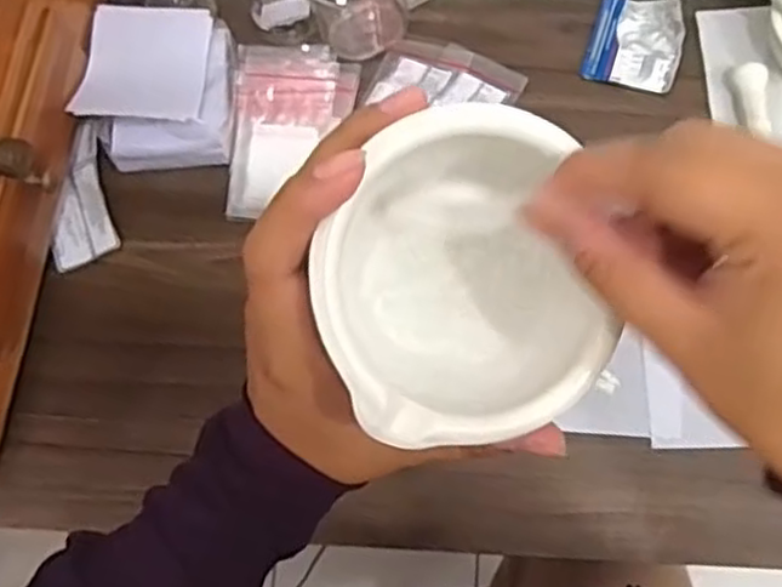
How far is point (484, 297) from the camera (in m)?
0.244
